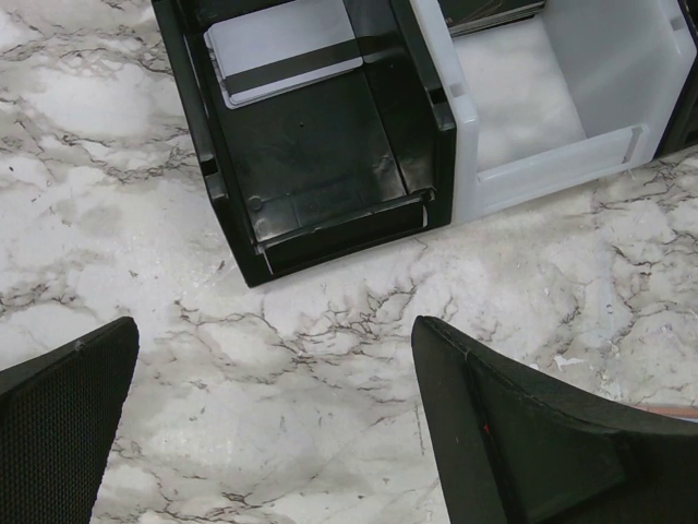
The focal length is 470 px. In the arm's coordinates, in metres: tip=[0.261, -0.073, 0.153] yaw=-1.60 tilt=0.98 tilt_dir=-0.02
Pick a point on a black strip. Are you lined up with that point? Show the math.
Black strip: pixel (343, 51)
Spot straight below the gripper: (286, 322)
Error right in the picture ≈ 0.036 m
Error up in the picture ≈ 0.169 m
Picture right, in the arm's axes = (cos(yaw), sin(yaw)) = (cos(-1.60), sin(-1.60)) = (-0.029, -1.000)
Picture up, in the arm's axes = (-sin(yaw), cos(yaw)) = (1.000, -0.029)
Move = error right × picture right + error up × picture up = 0.036 × (-0.029, -1.000) + 0.169 × (1.000, -0.029) = (0.168, -0.041) m
Target = tip + move = (0.261, -0.073) + (0.168, -0.041) = (0.429, -0.114) m
Distance to move = √(0.168² + (-0.041)²) = 0.173 m
Lined up (within 0.02 m)? 0.173 ≥ 0.02, so no
